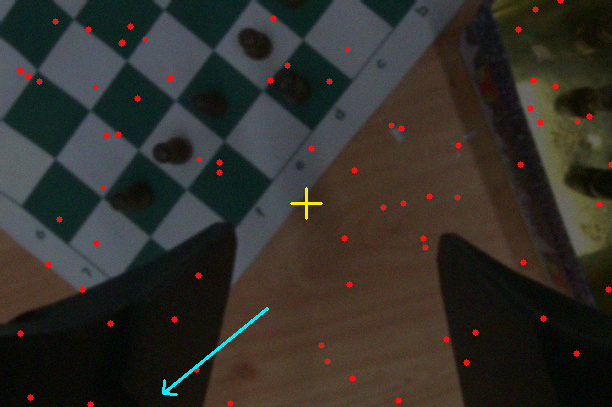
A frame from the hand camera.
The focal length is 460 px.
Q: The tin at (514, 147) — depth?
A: 23.2 centimeters
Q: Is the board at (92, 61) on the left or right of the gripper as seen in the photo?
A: left
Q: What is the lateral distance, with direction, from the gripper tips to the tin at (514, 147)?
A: right by 9.0 centimeters
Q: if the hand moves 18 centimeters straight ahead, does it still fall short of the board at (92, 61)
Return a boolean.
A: false
